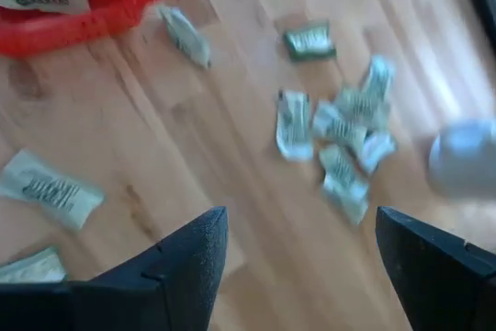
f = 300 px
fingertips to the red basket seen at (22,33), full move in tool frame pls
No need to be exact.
16 cm to the left / 7 cm up / 10 cm forward
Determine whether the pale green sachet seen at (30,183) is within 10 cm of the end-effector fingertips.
no
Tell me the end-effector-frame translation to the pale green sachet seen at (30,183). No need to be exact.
18 cm to the left / 3 cm down / 9 cm forward
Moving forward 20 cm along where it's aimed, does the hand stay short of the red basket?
no
